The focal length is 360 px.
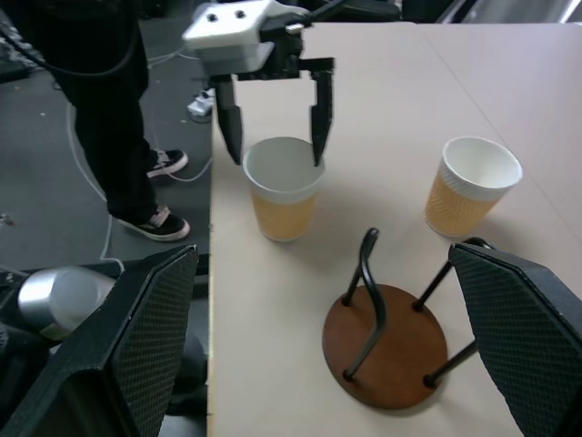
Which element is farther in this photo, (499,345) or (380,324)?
(380,324)

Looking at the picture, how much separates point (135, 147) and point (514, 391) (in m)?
1.138

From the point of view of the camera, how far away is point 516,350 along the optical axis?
7.3cm

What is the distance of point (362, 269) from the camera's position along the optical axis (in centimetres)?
21.1

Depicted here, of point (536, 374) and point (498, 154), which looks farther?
point (498, 154)

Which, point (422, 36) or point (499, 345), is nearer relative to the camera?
point (499, 345)

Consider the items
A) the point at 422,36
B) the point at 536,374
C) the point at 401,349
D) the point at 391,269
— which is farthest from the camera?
the point at 422,36

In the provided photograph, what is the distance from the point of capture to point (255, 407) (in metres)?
0.277

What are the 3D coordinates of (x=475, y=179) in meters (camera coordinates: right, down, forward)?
(0.197, -0.041, 0.372)

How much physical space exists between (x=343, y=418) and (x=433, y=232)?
21.6 cm

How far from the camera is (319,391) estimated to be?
284mm

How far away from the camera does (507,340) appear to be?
7.6 cm

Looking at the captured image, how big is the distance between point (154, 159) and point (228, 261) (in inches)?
47.21

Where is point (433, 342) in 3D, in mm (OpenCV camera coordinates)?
(126, 106, 306)

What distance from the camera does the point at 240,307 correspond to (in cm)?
32.7

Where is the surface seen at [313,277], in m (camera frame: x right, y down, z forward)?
(0.026, 0.056, 0.350)

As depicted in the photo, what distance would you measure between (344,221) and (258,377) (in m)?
0.184

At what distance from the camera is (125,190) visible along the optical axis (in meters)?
1.141

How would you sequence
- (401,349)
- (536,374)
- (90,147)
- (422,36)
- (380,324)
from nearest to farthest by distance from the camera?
(536,374)
(380,324)
(401,349)
(422,36)
(90,147)

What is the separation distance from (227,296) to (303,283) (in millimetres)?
72

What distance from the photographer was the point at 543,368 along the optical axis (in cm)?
6.6

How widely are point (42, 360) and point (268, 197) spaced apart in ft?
1.002

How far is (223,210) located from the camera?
0.394 metres
